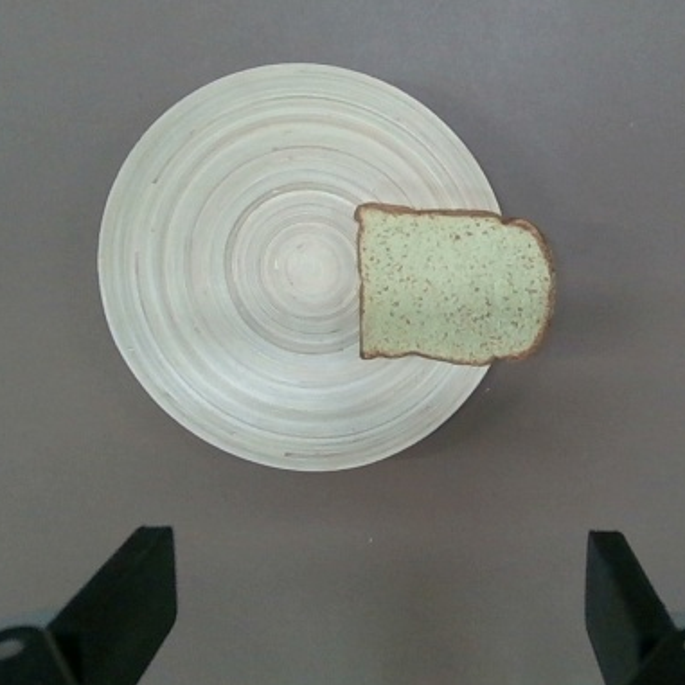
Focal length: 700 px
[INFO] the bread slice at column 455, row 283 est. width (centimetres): 13.9
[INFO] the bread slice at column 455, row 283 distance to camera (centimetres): 49.0
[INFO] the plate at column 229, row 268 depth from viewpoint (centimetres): 53.0
